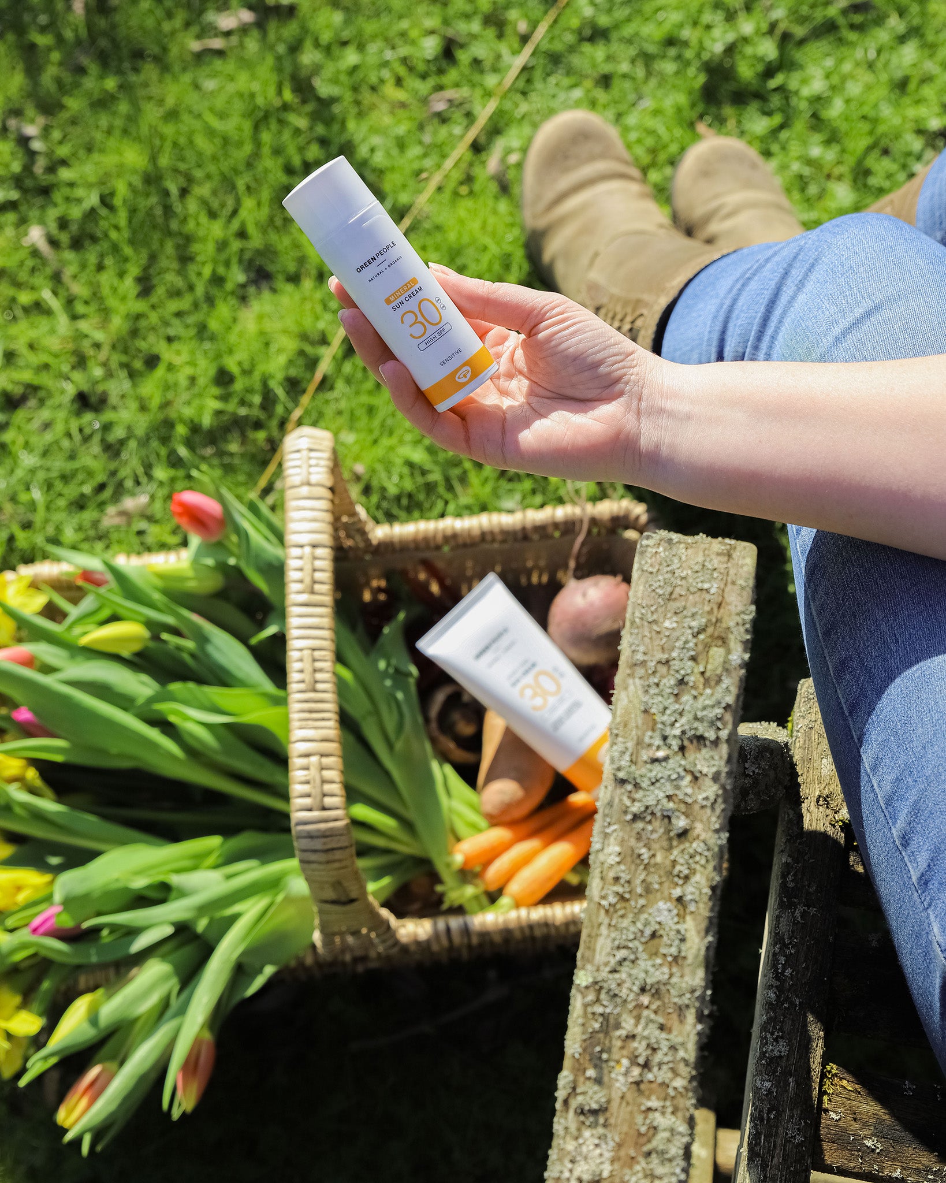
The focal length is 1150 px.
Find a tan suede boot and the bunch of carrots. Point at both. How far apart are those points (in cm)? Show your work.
Tan suede boot: pixel (603, 227), depth ≈ 92.2 cm
Bunch of carrots: pixel (531, 849), depth ≈ 75.6 cm
Offset across the image ≈ 46.8 cm
Depth offset = 92.2 − 75.6 = 16.6 cm
Straight-line distance = √(offset across the image² + depth offset²) = √(46.8² + 16.6²) = 49.7 cm
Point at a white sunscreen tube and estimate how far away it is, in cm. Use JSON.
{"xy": [389, 284], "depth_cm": 56.9}
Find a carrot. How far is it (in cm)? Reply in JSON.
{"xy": [516, 832], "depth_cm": 77.4}
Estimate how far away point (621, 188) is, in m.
0.97
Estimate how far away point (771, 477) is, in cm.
54.9
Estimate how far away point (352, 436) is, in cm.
99.2
